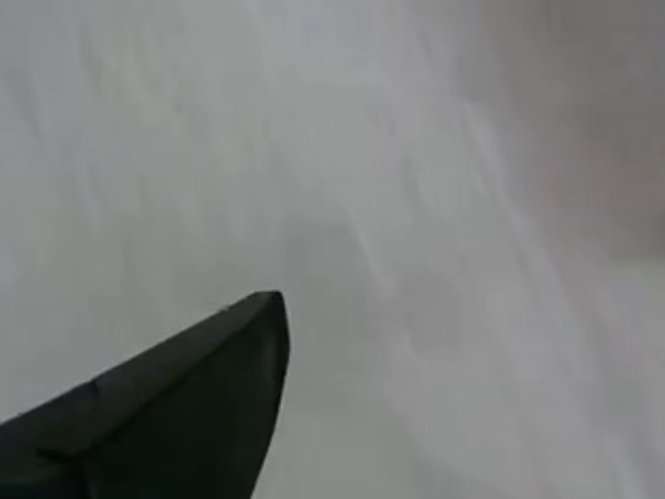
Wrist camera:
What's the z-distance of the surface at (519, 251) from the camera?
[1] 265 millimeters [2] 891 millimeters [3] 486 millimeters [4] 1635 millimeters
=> [1]
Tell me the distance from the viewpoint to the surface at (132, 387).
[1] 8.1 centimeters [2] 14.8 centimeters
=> [1]
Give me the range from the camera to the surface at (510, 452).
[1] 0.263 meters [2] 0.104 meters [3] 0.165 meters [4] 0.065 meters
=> [1]
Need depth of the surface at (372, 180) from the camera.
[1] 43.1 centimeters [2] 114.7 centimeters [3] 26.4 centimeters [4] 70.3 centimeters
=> [3]
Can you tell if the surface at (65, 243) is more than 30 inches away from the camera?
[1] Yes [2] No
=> [2]
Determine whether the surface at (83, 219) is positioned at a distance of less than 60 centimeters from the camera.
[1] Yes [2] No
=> [1]
